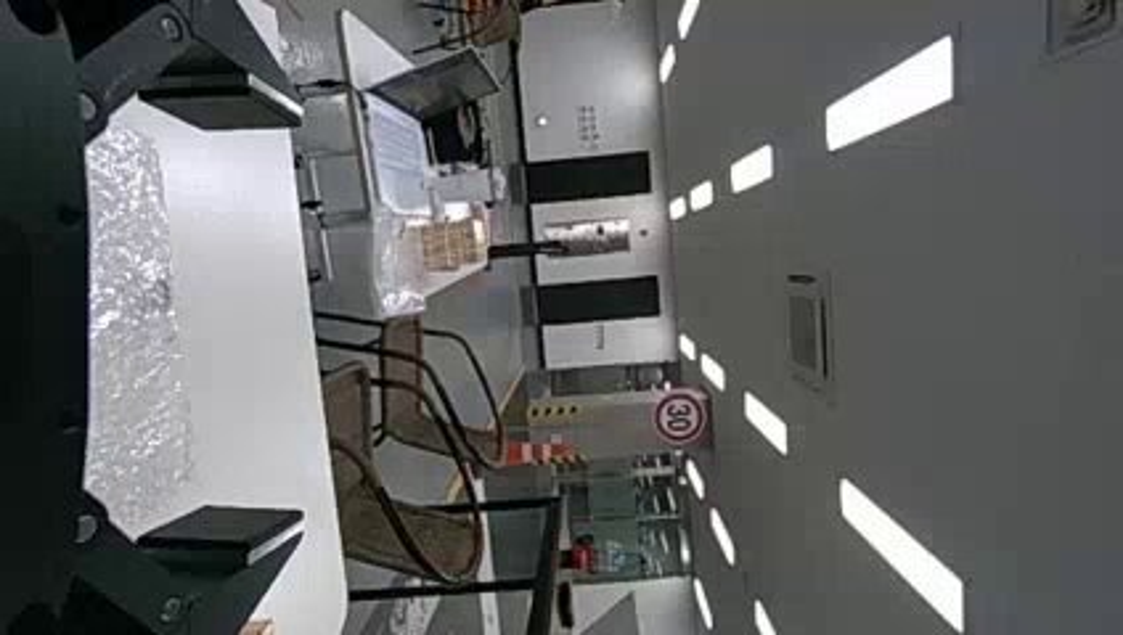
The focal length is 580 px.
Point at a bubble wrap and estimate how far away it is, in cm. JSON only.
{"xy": [139, 451], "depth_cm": 36.1}
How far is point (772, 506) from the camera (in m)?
5.606
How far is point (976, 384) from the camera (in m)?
2.419
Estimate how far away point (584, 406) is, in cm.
826.0
